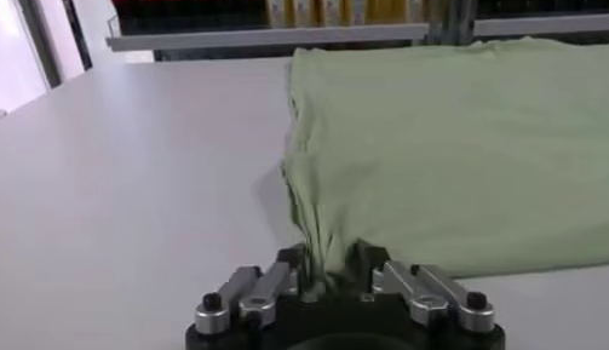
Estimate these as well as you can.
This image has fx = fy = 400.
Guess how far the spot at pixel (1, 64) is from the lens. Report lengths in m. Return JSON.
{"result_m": 1.902}
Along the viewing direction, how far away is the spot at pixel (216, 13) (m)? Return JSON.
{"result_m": 1.090}
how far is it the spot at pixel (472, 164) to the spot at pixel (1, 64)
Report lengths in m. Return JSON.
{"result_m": 2.310}
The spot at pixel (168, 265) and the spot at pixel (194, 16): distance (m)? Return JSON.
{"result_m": 1.000}
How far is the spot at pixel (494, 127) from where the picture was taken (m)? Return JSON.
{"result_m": 0.370}
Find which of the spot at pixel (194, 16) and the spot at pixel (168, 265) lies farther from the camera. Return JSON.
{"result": "spot at pixel (194, 16)"}
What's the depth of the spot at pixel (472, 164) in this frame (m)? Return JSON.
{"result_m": 0.316}
